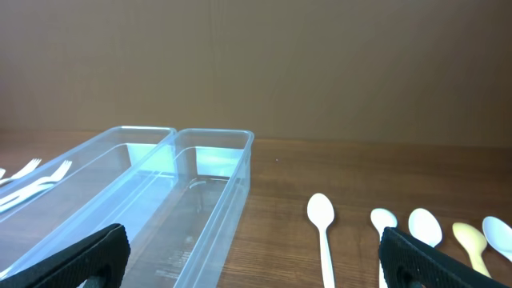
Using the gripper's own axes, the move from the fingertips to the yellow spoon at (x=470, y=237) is 26.8 centimetres right, 16.8 centimetres down and 17.3 centimetres forward.
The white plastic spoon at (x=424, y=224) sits 33.8 centimetres from the gripper's fingertips.
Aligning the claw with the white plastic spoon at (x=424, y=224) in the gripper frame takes 22.3 centimetres right and 16.6 centimetres down.
